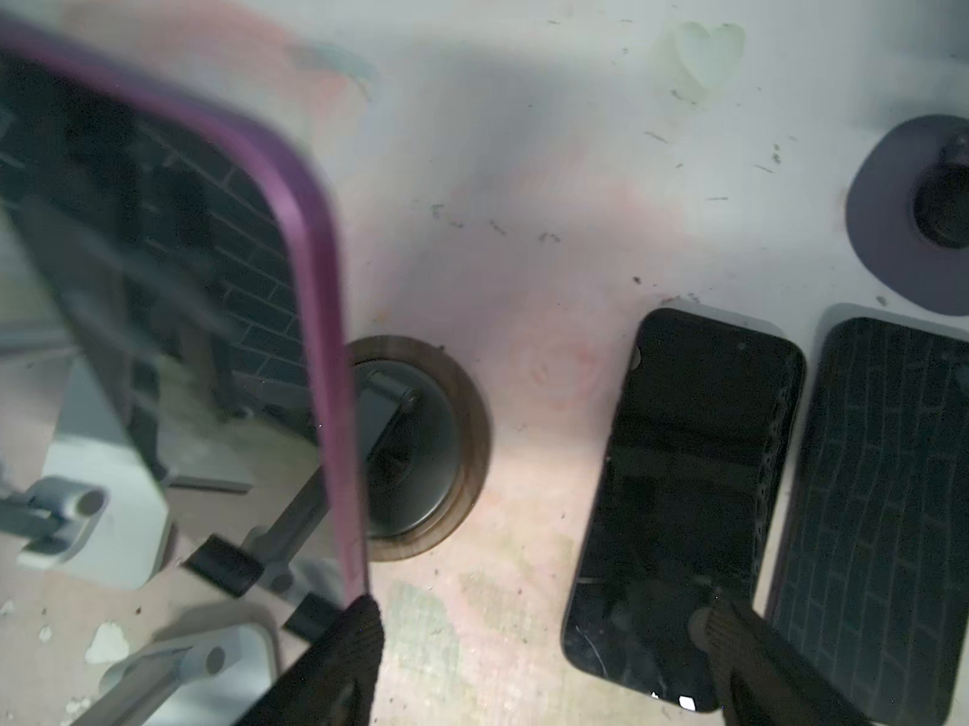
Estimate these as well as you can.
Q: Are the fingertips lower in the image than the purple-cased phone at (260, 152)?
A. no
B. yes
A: B
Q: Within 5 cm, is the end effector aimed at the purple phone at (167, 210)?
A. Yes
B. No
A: B
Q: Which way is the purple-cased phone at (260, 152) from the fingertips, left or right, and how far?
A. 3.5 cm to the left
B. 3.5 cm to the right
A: A
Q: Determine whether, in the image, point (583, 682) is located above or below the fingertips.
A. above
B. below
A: B
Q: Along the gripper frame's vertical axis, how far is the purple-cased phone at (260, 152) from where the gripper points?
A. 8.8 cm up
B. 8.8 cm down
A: A
